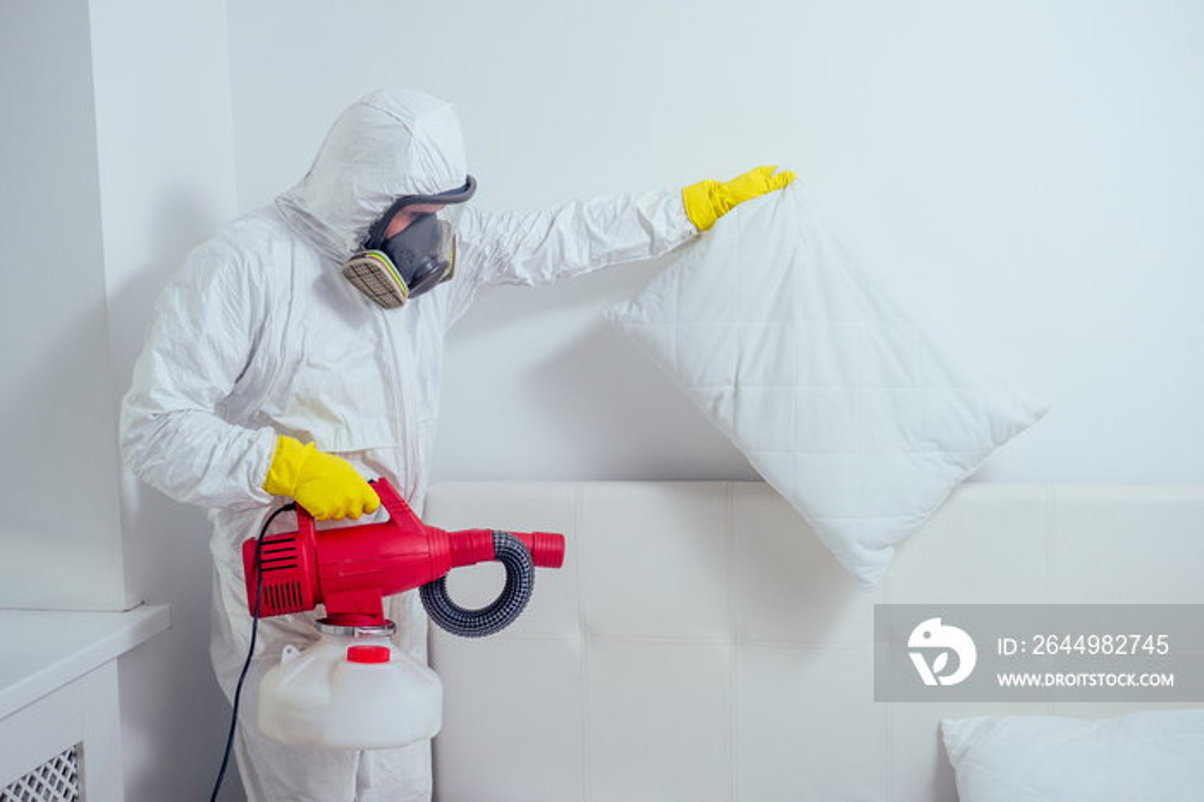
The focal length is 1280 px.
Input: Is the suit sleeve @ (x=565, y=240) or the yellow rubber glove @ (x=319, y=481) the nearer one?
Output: The yellow rubber glove, I think.
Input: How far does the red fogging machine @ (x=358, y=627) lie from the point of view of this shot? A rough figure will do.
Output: Close to 1.8 metres.
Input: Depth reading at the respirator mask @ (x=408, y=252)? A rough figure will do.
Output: Maybe 1.9 metres.
